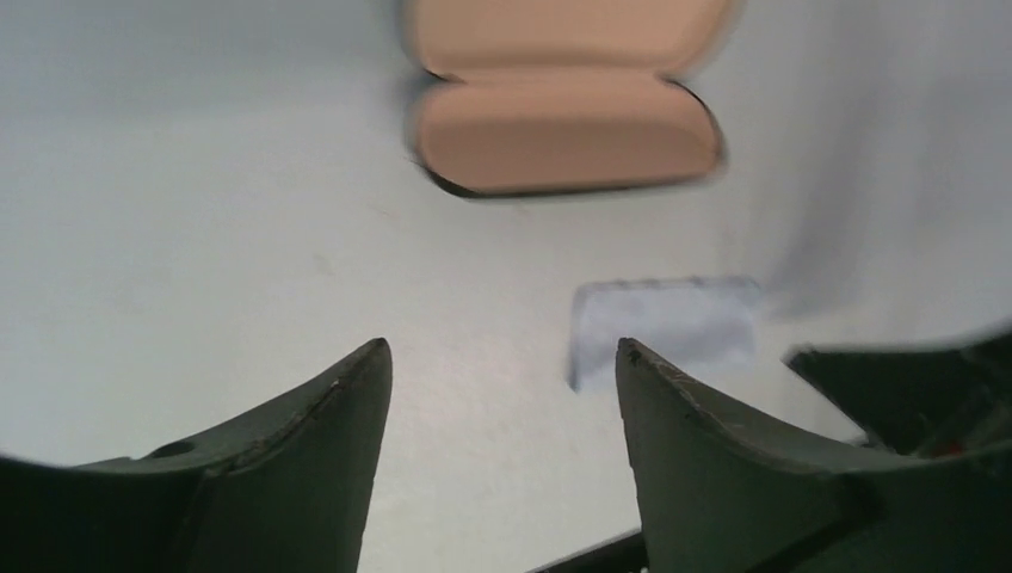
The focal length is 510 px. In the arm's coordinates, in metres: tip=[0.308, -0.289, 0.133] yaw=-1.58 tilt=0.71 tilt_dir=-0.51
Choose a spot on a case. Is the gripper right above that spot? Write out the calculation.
Case: at (556, 116)
Spot straight below the gripper: (411, 263)
Offset right in the picture ≈ 0.076 m
Offset up in the picture ≈ 0.072 m
Picture right, in the arm's axes = (cos(yaw), sin(yaw)) = (cos(-1.58), sin(-1.58)) = (-0.009, -1.000)
Picture up, in the arm's axes = (-sin(yaw), cos(yaw)) = (1.000, -0.009)
Move = offset right × picture right + offset up × picture up = 0.076 × (-0.009, -1.000) + 0.072 × (1.000, -0.009) = (0.071, -0.077) m
Target = tip + move = (0.308, -0.289) + (0.071, -0.077) = (0.379, -0.366) m
Length of the move = √(0.071² + (-0.077)²) = 0.105 m
Lined up (within 0.02 m)? 0.105 ≥ 0.02, so no
